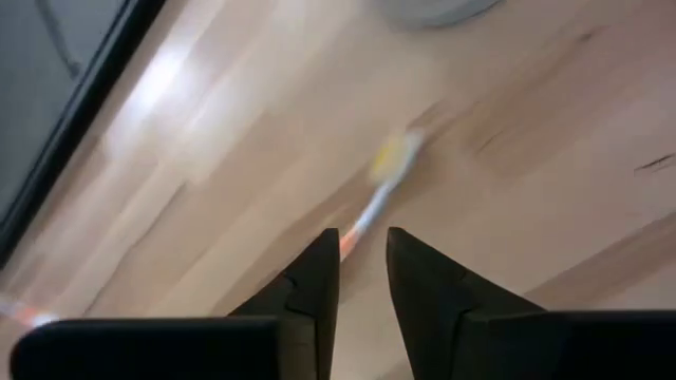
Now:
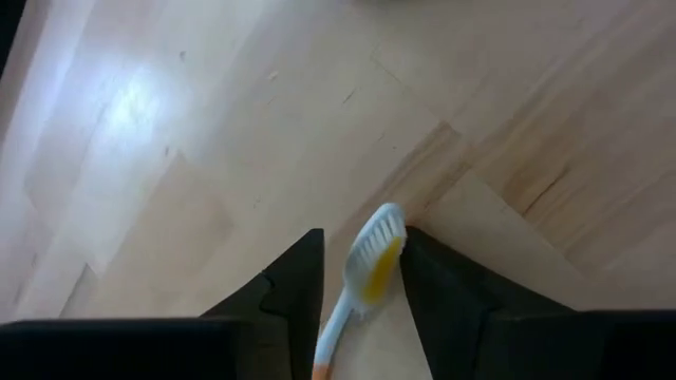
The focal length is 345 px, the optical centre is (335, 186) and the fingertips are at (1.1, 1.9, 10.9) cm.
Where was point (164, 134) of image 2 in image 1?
[255, 101]
